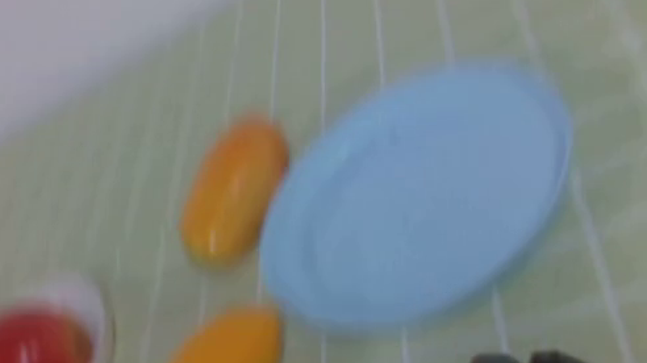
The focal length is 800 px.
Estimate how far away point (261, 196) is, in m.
0.541
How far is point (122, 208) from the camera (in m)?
0.722
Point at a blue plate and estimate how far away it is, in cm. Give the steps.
Location: (417, 200)
Opposite edges: (284, 306), (554, 90)
Apparent span = √((554 - 284)² + (306 - 90)²) = 346 px
Actual span ≈ 19.4 cm
Distance from the camera = focal length · actual span / apparent span = 800 · 19.4 / 346 = 44.9 cm
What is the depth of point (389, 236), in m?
0.466
